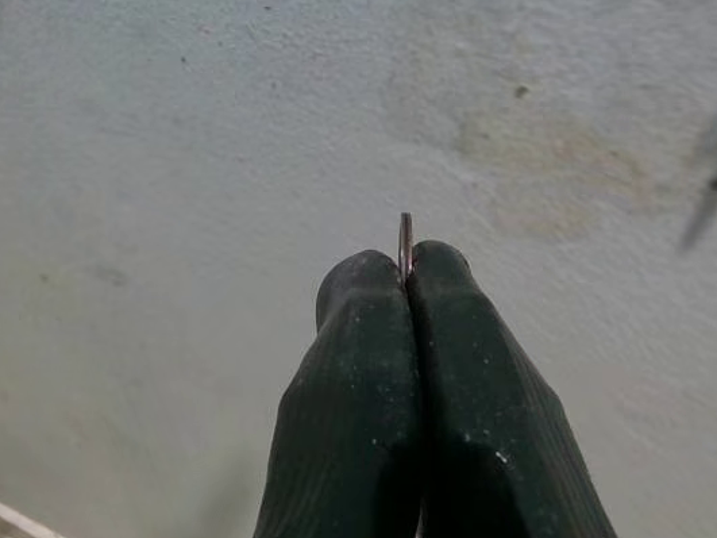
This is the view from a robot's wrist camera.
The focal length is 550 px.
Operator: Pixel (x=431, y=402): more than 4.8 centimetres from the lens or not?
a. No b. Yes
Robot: b
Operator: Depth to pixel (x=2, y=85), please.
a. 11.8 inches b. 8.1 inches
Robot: a
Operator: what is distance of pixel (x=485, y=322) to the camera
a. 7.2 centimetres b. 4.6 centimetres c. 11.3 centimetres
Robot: a
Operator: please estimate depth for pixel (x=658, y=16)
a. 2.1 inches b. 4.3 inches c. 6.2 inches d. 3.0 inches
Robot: c
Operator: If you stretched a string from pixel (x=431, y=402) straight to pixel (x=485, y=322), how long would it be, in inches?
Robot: 0.5 inches
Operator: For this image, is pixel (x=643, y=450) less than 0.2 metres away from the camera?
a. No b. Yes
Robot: a
